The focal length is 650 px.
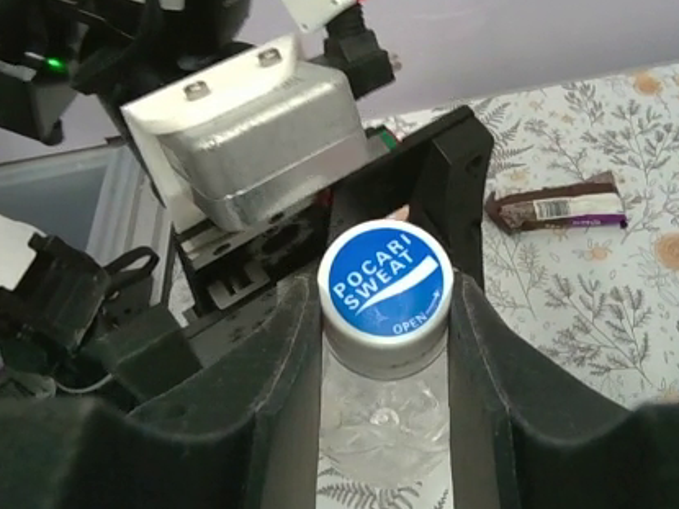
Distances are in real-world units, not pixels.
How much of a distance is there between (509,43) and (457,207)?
538mm

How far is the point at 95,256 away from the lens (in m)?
0.682

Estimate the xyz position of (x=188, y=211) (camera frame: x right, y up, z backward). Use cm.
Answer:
(-4.4, 1.3, -19.2)

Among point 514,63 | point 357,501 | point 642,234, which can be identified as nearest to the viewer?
point 357,501

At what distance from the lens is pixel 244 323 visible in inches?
9.65

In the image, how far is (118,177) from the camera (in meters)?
0.749

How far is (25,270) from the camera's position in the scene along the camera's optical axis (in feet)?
1.546

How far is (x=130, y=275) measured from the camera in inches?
24.24

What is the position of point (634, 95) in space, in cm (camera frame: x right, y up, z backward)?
(31.5, 16.9, -65.3)

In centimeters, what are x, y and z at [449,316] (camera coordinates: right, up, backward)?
(2.2, -1.2, -12.9)

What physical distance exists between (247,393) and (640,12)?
74.2 cm

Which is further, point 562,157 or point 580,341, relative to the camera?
point 562,157

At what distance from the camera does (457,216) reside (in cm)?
23.2

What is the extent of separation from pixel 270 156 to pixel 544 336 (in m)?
0.418

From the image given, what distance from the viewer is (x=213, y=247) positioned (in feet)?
0.655

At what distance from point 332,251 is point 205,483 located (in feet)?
0.282

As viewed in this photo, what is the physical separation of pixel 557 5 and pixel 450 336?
645 mm

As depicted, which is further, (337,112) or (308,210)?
(308,210)

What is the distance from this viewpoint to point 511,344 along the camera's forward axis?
0.327ft

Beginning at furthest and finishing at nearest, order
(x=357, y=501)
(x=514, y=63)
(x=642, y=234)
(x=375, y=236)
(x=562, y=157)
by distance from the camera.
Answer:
(x=514, y=63)
(x=562, y=157)
(x=642, y=234)
(x=357, y=501)
(x=375, y=236)

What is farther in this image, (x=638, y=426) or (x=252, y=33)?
(x=252, y=33)

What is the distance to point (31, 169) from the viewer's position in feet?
2.598

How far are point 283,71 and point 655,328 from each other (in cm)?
44.7
